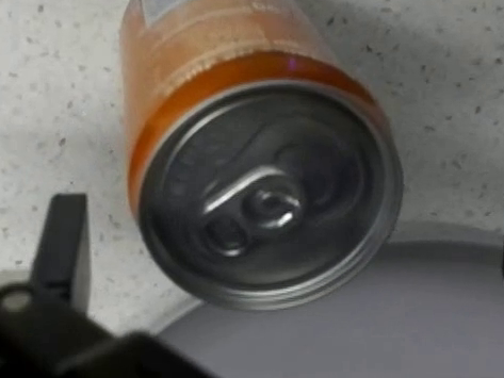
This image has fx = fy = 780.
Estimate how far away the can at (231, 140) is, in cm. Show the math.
Physical size ≈ 5.1 cm
Edges: (135, 217), (335, 59)
Size in the image = √((335 − 135)² + (217 − 59)²) = 255 px
Depth = focal length × physical size ÷ size in the image = 780 × 5.1 ÷ 255 = 15.6 cm
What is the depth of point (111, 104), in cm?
25.8
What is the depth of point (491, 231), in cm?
28.1
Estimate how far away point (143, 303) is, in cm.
29.5
